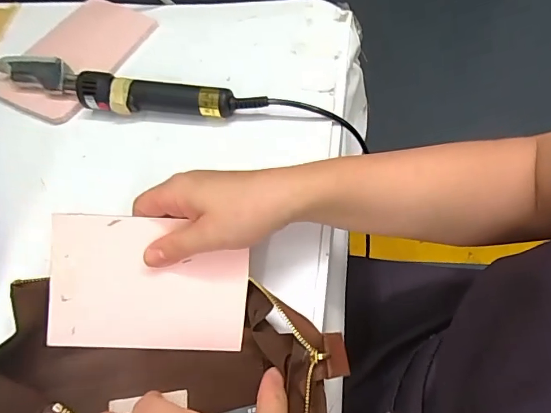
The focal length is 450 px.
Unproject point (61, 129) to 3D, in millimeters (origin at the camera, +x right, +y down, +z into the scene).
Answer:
(-223, -80, 509)

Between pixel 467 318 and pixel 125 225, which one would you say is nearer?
pixel 467 318

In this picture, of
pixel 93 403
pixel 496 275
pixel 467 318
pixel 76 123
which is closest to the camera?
pixel 496 275

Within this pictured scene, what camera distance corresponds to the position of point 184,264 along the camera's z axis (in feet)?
1.167

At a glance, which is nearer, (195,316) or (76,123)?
(195,316)

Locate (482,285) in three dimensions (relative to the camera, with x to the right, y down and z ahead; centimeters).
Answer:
(14.5, 5.5, 29.4)

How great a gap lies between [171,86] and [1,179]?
19.3cm

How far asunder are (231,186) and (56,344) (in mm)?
186

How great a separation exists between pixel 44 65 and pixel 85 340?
0.317m

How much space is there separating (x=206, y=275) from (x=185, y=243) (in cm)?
3.6

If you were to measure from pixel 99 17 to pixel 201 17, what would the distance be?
0.414 ft

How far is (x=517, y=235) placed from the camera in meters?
0.357

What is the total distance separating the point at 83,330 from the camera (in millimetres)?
357

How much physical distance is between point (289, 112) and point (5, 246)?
29.8 centimetres

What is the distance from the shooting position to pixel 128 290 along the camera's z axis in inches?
14.21

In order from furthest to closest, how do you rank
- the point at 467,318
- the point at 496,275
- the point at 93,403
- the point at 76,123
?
1. the point at 76,123
2. the point at 93,403
3. the point at 467,318
4. the point at 496,275

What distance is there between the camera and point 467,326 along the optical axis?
305 millimetres

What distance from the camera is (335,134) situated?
477mm

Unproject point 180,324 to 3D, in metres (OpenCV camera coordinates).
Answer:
(-0.073, 0.094, 0.358)

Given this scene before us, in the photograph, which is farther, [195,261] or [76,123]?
[76,123]

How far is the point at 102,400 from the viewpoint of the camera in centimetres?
34.8

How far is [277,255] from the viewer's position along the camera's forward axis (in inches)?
15.38

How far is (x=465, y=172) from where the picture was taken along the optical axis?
13.43 inches
